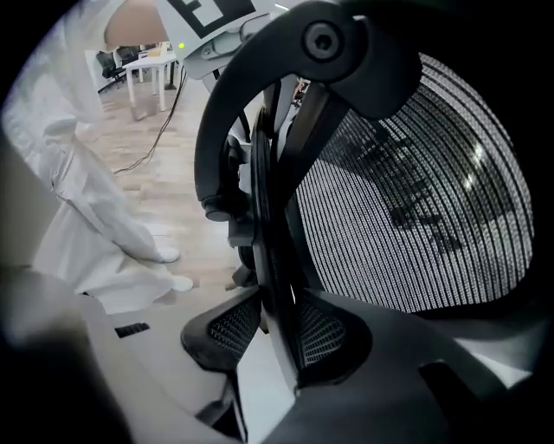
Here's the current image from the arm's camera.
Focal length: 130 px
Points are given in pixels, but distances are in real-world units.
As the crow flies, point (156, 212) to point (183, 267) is 50.3 centimetres.
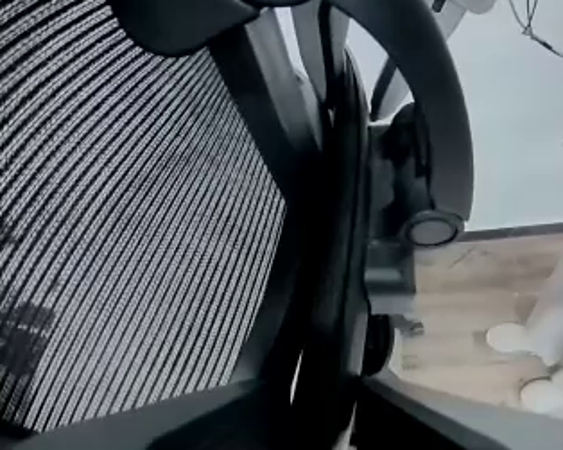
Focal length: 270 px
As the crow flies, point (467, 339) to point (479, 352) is 6.8 centimetres.
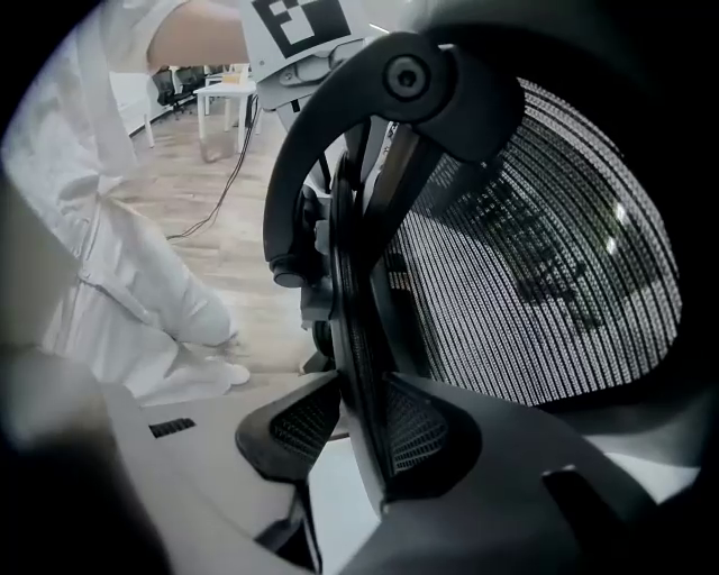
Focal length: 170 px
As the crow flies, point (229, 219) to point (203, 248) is 31.3 centimetres.
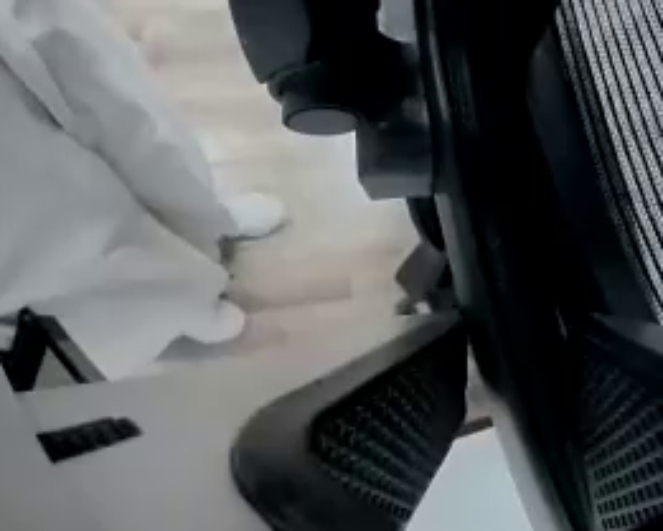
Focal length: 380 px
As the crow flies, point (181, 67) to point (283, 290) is 69.3 centimetres.
